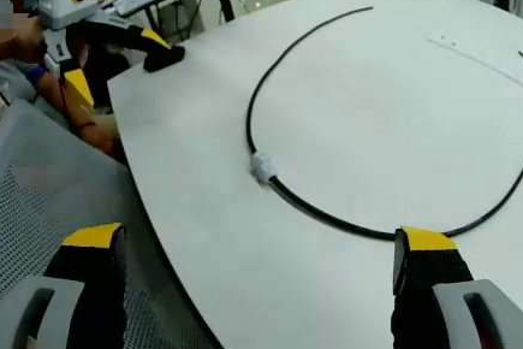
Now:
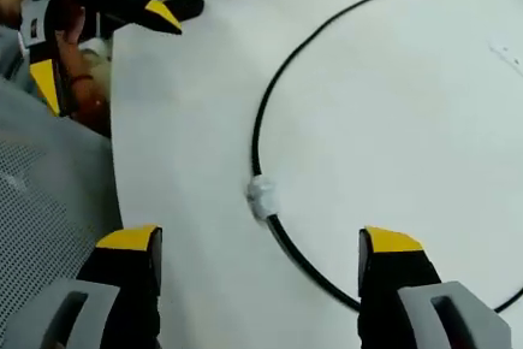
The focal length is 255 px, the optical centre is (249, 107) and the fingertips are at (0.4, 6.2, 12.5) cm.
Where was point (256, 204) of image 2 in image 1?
[259, 173]
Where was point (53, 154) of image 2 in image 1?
[78, 174]
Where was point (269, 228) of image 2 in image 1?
[273, 188]
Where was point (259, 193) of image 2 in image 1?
[259, 163]
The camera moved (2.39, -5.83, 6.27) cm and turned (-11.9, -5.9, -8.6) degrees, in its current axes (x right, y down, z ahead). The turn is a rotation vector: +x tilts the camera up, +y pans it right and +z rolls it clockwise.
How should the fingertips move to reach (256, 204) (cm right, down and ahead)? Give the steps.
In image 1: (259, 173)
Lens distortion: small
Without the rotation = (259, 173) rotated by (11.9, 5.9, 8.6) degrees = (279, 122)
Shift in y = 122 − 204 = -82 px
Pixels from centre = 122 − 107 = 15 px
Depth = (focal length × move down − pixels from centre × move ahead) ÷ shift = (255 × (-5.83) − 15 × 6.27) ÷ (-82) = (-1486.65 − 94.05) ÷ (-82) = -1580.7 ÷ (-82) = 19.3 cm
Right of the camera ≈ 0.5 cm
Down from the camera ≈ 7.8 cm
Offset = (right, down, depth) − fingertips = (0.5, 7.8, 19.3) − (0.4, 6.2, 12.5) = (0.1, 1.6, 6.8) cm
Between the fingers? no
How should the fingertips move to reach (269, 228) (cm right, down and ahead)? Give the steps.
In image 1: (273, 188)
Lens distortion: small
Without the rotation = (273, 188) rotated by (11.9, 5.9, 8.6) degrees = (290, 138)
Shift in y = 138 − 228 = -90 px
Pixels from centre = 138 − 107 = 31 px
Depth = (focal length × move down − pixels from centre × move ahead) ÷ shift = (255 × (-5.83) − 31 × 6.27) ÷ (-90) = (-1486.65 − 194.37) ÷ (-90) = -1681.02 ÷ (-90) = 18.7 cm
Right of the camera ≈ 1.6 cm
Down from the camera ≈ 9.6 cm
Offset = (right, down, depth) − fingertips = (1.6, 9.6, 18.7) − (0.4, 6.2, 12.5) = (1.2, 3.4, 6.2) cm
Between the fingers? no
